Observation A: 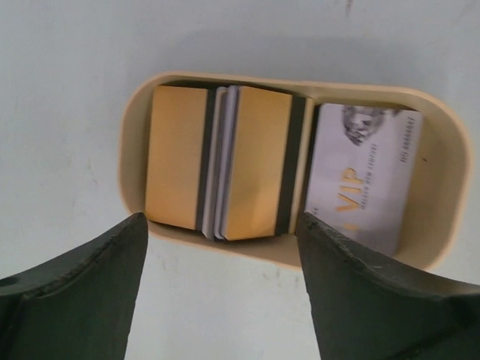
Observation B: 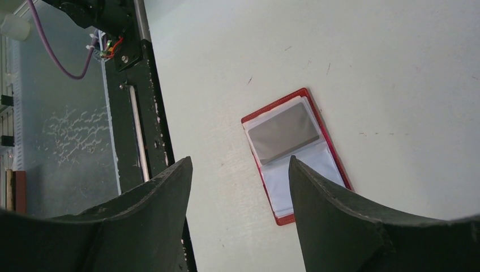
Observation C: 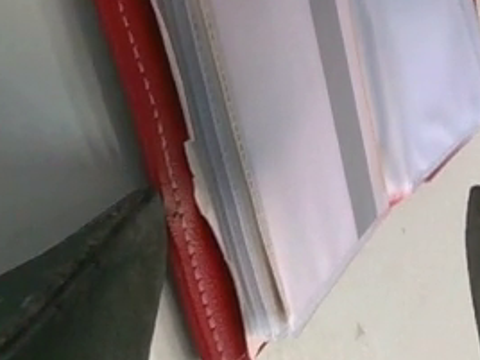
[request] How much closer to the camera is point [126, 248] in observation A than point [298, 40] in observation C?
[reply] 60mm
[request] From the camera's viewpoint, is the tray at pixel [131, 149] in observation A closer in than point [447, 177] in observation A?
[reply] nope
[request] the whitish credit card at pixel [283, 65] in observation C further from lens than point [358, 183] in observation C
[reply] nope
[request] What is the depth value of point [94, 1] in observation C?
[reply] 140mm
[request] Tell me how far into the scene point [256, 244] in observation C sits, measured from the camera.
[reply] 167mm
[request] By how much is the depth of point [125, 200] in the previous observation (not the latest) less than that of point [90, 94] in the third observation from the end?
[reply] 163mm
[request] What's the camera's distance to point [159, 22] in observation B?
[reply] 478mm
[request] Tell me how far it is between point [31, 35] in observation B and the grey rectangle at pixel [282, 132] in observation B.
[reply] 816mm
